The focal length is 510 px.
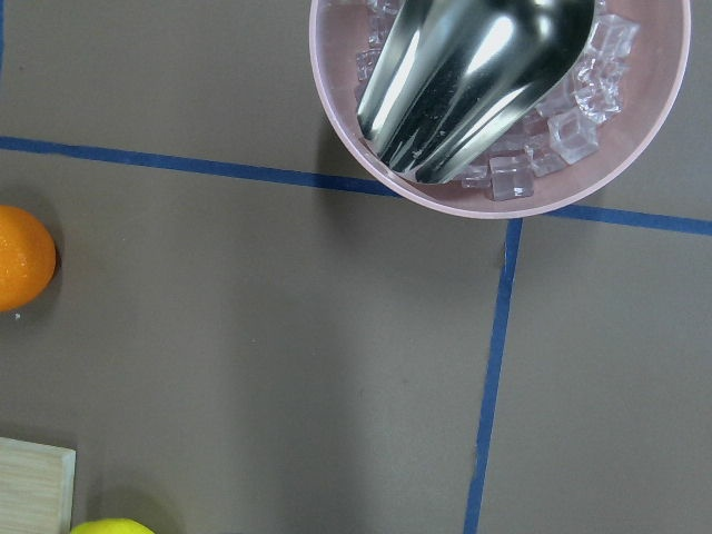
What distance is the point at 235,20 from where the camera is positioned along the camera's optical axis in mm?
378

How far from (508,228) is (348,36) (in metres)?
0.174

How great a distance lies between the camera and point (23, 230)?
36.3 cm

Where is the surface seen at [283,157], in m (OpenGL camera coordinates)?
(-0.054, 0.080, -0.382)

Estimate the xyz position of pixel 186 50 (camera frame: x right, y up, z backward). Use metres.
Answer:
(-0.126, 0.160, -0.382)

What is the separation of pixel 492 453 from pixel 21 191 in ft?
1.351

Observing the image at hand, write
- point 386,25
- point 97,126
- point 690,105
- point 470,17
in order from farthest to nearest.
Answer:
point 97,126
point 690,105
point 386,25
point 470,17

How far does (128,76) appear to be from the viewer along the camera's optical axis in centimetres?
38.5

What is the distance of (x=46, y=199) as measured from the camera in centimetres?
39.5

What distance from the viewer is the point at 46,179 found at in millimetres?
394

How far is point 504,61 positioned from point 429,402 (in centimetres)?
24.0

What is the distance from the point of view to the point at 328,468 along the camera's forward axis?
394 millimetres

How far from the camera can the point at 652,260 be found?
37.0 centimetres

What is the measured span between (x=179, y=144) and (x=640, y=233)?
34.5 centimetres

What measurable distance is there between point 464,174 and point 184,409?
27.4 centimetres

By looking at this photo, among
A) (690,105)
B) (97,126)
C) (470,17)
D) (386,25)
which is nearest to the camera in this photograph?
(470,17)

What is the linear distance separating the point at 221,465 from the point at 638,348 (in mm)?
325

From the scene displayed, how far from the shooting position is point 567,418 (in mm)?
381

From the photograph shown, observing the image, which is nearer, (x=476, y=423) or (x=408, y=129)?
(x=408, y=129)

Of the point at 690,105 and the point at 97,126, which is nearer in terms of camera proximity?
the point at 690,105

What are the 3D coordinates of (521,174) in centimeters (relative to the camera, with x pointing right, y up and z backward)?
(10.4, 5.7, -32.3)

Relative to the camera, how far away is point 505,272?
0.377 meters

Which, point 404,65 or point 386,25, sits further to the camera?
point 386,25
